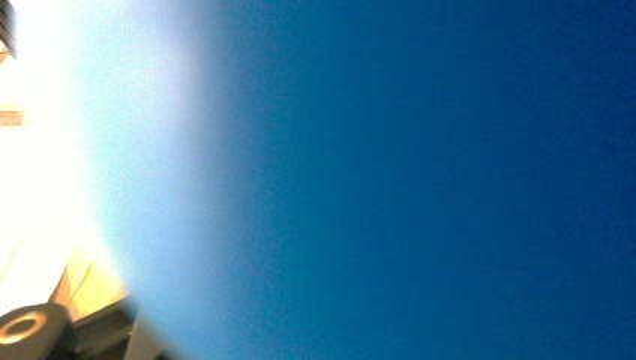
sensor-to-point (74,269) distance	0.358 metres
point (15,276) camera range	0.317 metres
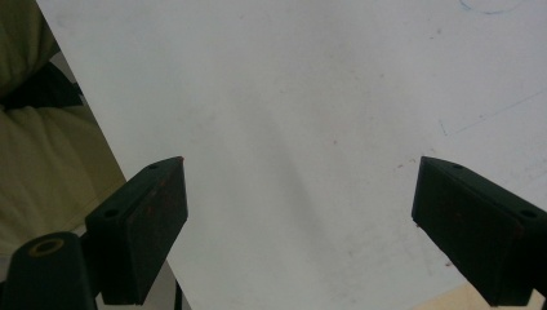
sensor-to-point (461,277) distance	0.232 metres
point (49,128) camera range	0.341 metres
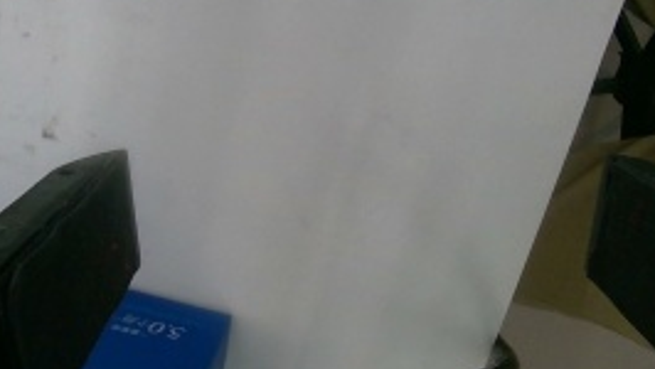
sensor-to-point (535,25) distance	0.247 metres
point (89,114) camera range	0.270 metres
